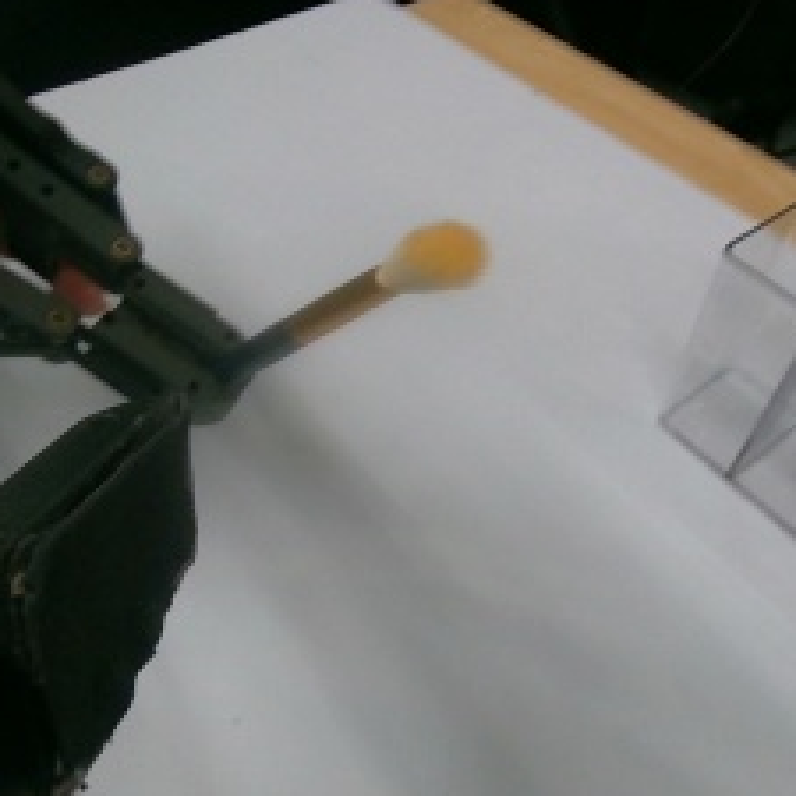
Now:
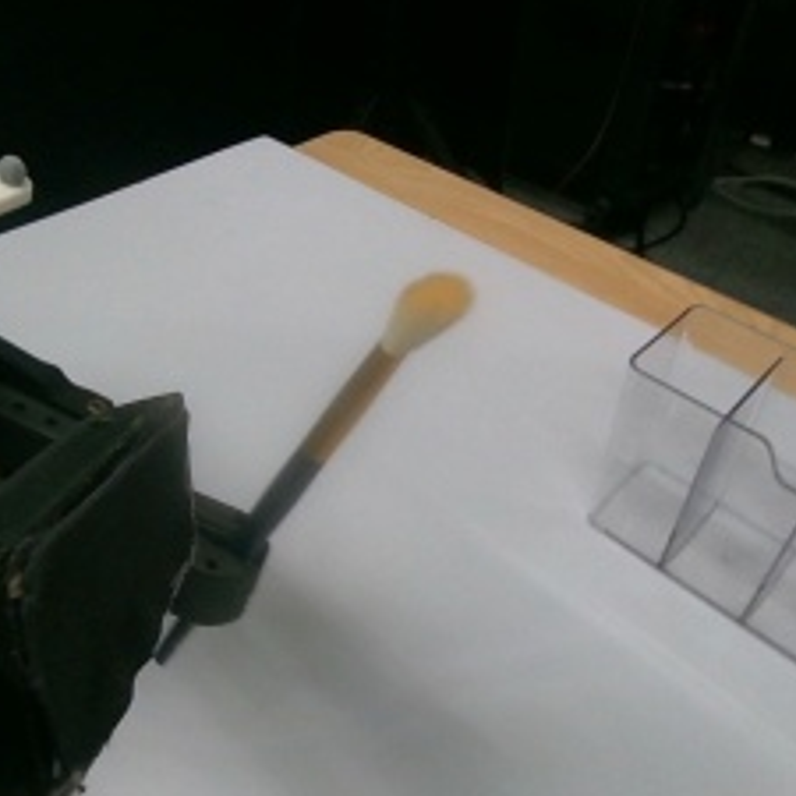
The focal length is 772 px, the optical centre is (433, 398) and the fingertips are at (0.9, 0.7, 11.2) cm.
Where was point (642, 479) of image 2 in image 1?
[723, 385]
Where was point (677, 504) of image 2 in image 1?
[756, 413]
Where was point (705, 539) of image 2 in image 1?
[783, 454]
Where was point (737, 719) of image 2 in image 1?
[786, 640]
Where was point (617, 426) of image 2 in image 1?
[701, 323]
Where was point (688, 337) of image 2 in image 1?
[794, 236]
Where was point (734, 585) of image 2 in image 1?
out of view
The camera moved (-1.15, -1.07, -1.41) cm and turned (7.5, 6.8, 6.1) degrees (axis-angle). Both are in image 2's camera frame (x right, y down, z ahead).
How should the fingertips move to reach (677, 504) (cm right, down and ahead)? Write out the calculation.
In image 1: (756, 413)
Lens distortion: small
With the camera's turn undone = (756, 413) rotated by (-7.5, -6.8, -6.1) degrees = (660, 483)
Disparity in y = 483 - 504 = -21 px
Pixels from centre = 483 - 398 = 85 px
Depth = (focal length * move down - pixels from centre * move ahead) / disparity = (772 * (-1.07) - 85 * (-1.41)) / (-21) = (-826.04 - (-119.85)) / (-21) = -706.19 / (-21) = 33.6 cm
Right of the camera = (x - centre x) * depth / focal length = (677 - 433) * 33.6 / 772 = 10.6 cm
Down from the camera = (y - centre y) * depth / focal length = (504 - 398) * 33.6 / 772 = 4.6 cm
Offset = (right, down, depth) - fingertips = (10.6, 4.6, 33.6) - (0.9, 0.7, 11.2) = (9.7, 3.9, 22.4) cm
If I closed now, would that point be between the fingertips? no
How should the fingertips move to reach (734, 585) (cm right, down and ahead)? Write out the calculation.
In image 1: out of view, so can't triangulate
Depth: about 32.9 cm
Right of the camera = (x - centre x) * depth / focal length = (734 - 433) * 32.9 / 772 = 12.8 cm
Down from the camera = (y - centre y) * depth / focal length = (585 - 398) * 32.9 / 772 = 8.0 cm
Offset = (right, down, depth) - fingertips = (12.8, 8.0, 32.9) - (0.9, 0.7, 11.2) = (11.9, 7.3, 21.7) cm
If I closed now, would that point be between the fingertips? no
